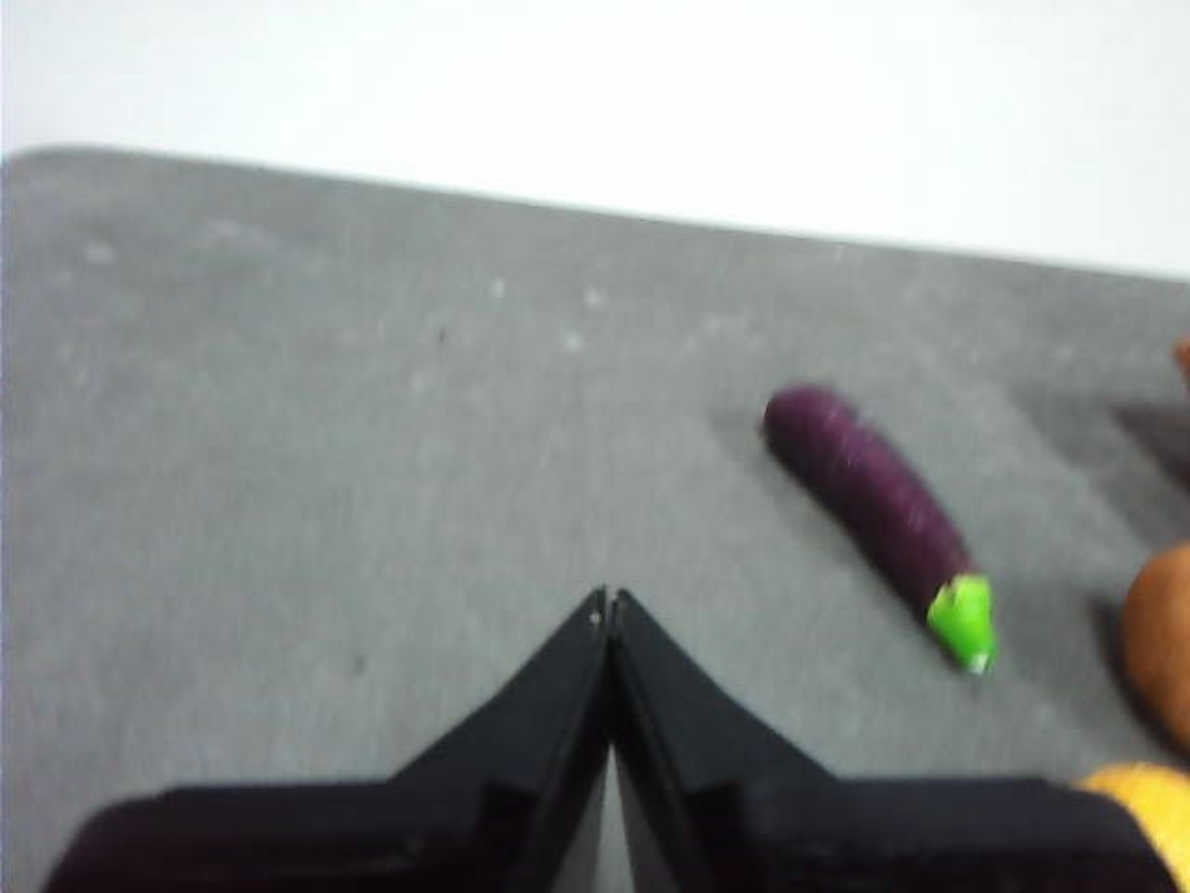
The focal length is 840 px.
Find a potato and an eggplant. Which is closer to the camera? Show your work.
Potato: pixel (1163, 642), depth ≈ 30.1 cm
Eggplant: pixel (884, 519), depth ≈ 35.7 cm
Comparison: 30.1 < 35.7
Closer to the camera: potato
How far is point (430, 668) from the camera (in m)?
0.281
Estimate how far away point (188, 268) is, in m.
0.517
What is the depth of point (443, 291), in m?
0.548
